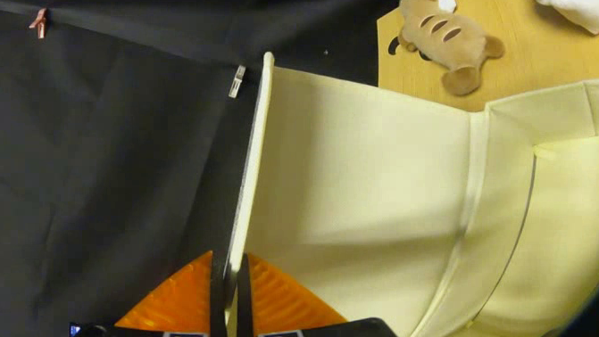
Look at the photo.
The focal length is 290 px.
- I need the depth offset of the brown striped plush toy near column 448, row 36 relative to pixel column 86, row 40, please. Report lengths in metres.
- About -0.265 m
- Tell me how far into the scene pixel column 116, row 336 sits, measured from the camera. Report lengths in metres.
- About 0.058 m
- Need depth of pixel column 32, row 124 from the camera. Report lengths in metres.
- About 0.560 m
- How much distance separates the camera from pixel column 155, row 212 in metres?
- About 0.717 m
